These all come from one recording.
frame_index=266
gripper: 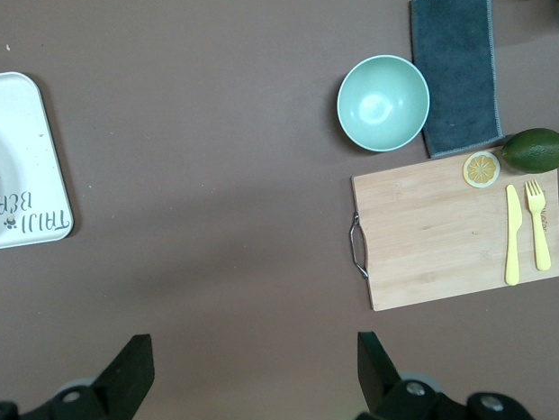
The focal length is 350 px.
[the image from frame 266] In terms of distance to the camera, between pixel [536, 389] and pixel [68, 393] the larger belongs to pixel [536, 389].
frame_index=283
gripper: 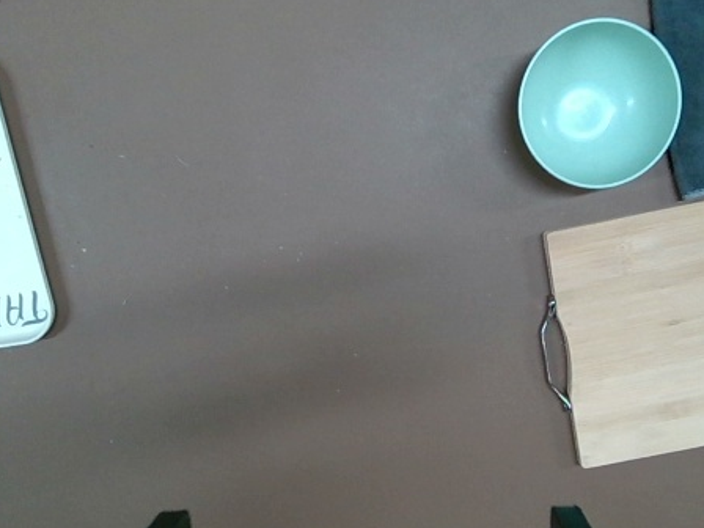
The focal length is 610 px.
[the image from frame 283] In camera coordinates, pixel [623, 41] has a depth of 490 mm.
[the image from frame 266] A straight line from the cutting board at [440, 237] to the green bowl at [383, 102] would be 240 mm long.
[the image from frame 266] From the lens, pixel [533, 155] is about 495 mm away.
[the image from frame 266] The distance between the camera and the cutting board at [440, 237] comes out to 575 mm.
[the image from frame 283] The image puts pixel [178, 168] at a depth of 573 mm.
